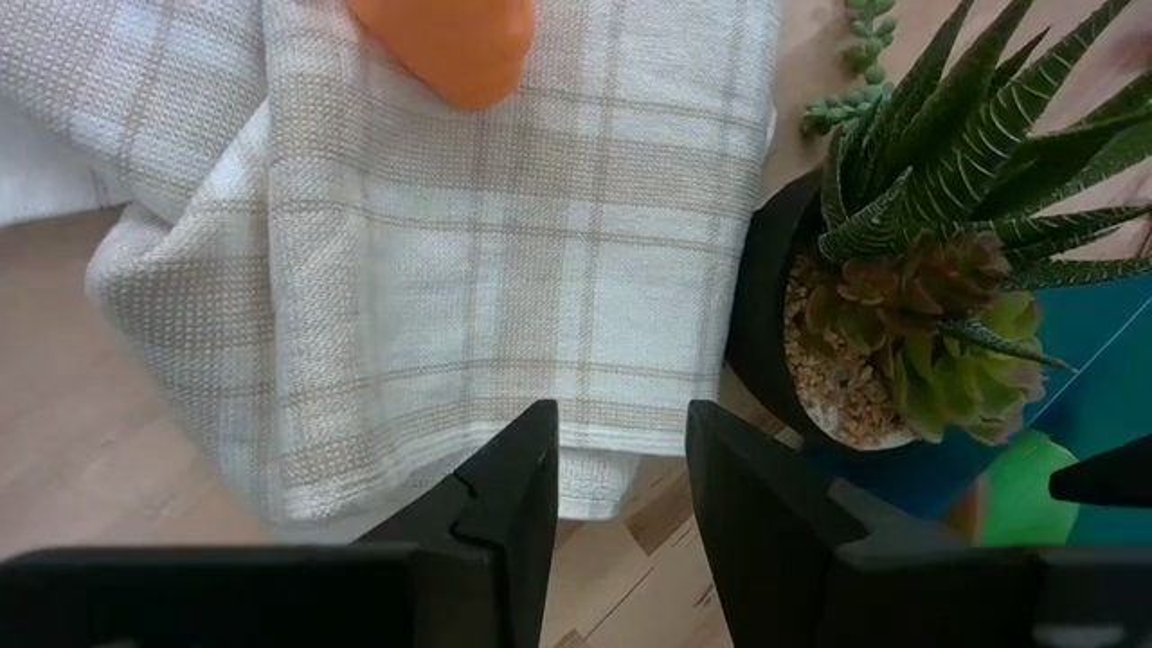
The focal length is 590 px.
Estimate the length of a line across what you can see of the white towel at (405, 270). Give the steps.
Physical size ≈ 16.1 cm
Edges: (87, 270), (735, 270)
Apparent size = 735 - 87 = 648 px
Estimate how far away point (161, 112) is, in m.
0.13
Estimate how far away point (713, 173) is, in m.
0.18
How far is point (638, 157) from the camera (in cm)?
17.7
